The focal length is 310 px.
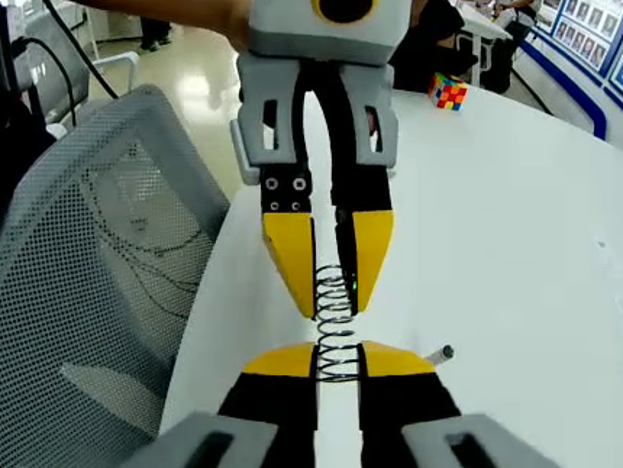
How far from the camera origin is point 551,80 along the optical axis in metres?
2.259

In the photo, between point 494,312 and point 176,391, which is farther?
point 494,312

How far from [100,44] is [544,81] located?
17.780 ft

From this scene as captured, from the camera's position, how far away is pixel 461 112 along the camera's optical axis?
0.537 m

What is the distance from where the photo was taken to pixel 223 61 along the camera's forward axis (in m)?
2.224

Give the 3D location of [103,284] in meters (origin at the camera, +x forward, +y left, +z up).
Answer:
(0.226, 0.187, -0.050)

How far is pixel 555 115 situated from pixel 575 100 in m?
0.351

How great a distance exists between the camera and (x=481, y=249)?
33.3 cm

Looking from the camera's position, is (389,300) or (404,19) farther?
(389,300)

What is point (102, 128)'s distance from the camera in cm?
20.1

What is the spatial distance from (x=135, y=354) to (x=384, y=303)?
249 millimetres

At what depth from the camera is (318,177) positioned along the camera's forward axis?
15.03 inches

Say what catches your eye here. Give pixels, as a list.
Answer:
- mesh chair (87, 277)

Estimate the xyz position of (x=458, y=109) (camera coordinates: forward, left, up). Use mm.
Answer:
(534, -298, 250)

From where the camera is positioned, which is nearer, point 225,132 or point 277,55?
point 277,55

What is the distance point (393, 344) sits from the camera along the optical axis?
26.1cm

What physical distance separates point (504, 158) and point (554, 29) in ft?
11.604

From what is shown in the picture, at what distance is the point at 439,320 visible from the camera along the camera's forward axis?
27.8 centimetres
